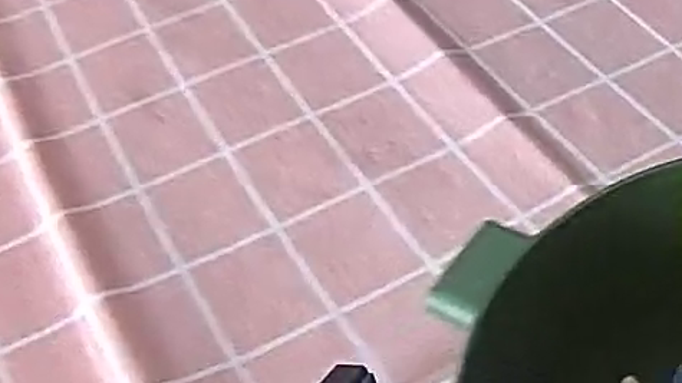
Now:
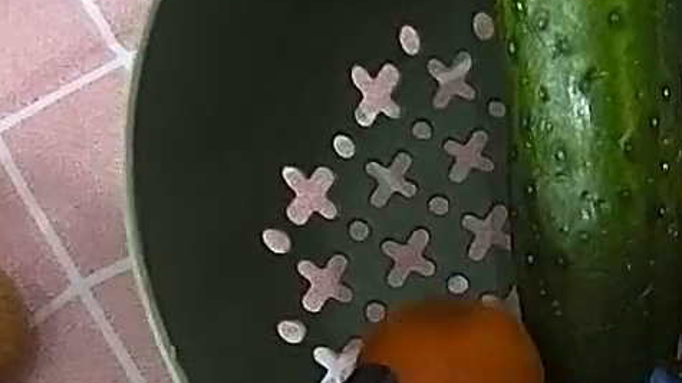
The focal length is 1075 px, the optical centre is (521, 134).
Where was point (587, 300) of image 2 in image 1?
out of view
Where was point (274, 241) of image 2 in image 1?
out of view
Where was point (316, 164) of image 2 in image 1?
out of view
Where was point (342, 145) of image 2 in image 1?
out of view
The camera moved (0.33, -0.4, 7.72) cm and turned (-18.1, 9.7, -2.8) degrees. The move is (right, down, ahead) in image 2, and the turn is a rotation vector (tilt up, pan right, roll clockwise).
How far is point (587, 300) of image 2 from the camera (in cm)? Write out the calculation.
Same point in image 1: out of view, so can't triangulate
Estimated depth ≈ 21.1 cm
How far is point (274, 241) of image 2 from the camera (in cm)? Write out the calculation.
Same point in image 1: out of view, so can't triangulate
Estimated depth ≈ 23.4 cm
